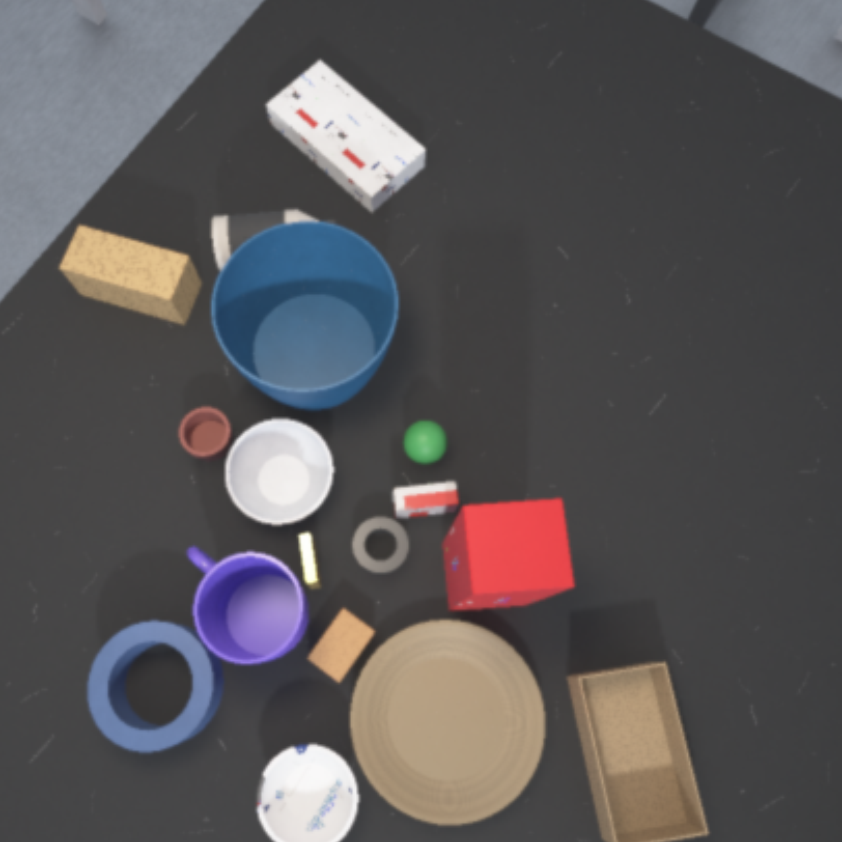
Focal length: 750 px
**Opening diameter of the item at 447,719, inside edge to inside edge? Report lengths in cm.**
17.1

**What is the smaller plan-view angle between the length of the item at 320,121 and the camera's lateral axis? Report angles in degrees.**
44

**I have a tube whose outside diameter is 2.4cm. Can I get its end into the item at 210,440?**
Yes.

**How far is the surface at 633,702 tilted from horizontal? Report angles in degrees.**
0

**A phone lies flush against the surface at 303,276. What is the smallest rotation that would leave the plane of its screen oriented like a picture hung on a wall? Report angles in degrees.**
14

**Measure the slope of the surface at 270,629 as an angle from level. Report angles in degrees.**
0

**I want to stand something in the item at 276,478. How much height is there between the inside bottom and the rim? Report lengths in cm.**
3.7

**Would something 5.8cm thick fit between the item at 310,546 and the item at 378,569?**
No.

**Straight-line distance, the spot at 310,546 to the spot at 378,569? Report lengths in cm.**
7.5

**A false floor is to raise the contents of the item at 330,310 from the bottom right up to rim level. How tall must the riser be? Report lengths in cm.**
10.5

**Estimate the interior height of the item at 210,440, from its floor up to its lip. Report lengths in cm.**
2.6

